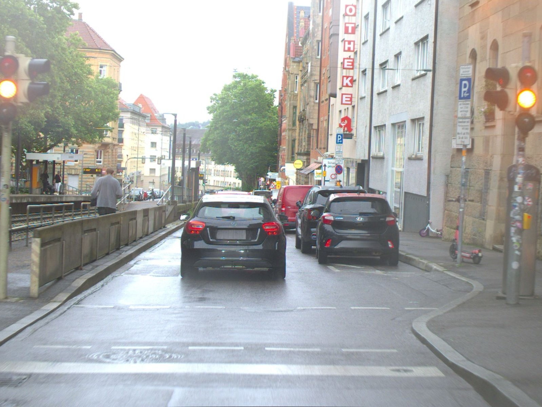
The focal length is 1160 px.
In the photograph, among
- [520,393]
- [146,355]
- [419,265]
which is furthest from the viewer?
[419,265]

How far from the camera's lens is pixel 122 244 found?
2355 cm

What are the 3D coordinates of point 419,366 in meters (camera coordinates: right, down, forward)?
(1.19, 1.29, 9.26)

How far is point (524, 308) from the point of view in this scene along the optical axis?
44.0ft

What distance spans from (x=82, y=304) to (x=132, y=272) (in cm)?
581

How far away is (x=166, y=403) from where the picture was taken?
7.57 m

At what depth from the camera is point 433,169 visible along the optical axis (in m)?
38.7

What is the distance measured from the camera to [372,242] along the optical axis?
23720mm

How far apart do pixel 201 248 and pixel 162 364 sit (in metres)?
9.42

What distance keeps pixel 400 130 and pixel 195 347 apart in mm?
38039

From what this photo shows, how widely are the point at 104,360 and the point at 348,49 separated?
60.6m

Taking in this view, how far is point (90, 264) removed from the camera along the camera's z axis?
18.5 m

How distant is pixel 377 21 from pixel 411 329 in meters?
46.1

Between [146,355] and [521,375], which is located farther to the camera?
[146,355]

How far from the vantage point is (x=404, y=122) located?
46.7m

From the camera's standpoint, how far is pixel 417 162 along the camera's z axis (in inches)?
1666

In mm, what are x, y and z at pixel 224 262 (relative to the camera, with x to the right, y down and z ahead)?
(-747, 944, 18634)

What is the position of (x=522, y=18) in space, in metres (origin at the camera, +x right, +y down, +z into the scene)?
(5.82, -4.24, 26.88)

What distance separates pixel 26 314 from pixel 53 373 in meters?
3.93

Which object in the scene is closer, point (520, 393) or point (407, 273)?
point (520, 393)

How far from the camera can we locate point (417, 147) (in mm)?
42381

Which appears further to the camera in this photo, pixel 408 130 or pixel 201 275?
pixel 408 130

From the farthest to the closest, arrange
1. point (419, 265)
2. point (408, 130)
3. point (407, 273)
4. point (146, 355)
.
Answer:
1. point (408, 130)
2. point (419, 265)
3. point (407, 273)
4. point (146, 355)
